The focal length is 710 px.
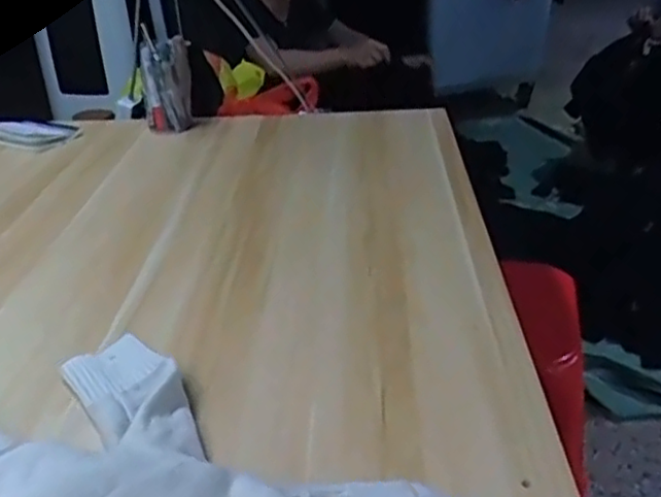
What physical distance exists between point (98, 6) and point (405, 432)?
6.547 ft

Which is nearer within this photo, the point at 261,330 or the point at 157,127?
the point at 261,330

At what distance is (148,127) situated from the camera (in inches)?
49.38

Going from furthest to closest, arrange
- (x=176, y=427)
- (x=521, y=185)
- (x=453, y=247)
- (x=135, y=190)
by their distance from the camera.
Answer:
(x=521, y=185)
(x=135, y=190)
(x=453, y=247)
(x=176, y=427)

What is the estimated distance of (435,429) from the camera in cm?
57.5

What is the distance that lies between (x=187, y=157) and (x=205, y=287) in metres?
0.428

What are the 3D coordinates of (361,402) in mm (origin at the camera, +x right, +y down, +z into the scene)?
(27, 130, 597)

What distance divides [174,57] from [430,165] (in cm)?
47.1

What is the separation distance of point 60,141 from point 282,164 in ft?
1.340

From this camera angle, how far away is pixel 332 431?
582mm

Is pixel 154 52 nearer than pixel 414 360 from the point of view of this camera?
No

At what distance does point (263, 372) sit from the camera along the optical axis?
2.106ft

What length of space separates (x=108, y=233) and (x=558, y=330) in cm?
69.3

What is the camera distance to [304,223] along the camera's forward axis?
0.920 metres

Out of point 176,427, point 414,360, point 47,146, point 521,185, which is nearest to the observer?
point 176,427

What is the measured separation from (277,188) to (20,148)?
48.2 centimetres

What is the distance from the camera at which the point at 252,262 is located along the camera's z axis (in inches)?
32.43

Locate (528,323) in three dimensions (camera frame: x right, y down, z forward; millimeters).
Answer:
(319, 120, 1136)

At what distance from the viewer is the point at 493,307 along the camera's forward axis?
71.1cm

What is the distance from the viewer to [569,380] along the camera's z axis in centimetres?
103.1

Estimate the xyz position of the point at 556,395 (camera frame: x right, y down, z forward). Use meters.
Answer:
(0.335, 0.217, 1.045)

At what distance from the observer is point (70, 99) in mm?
2305
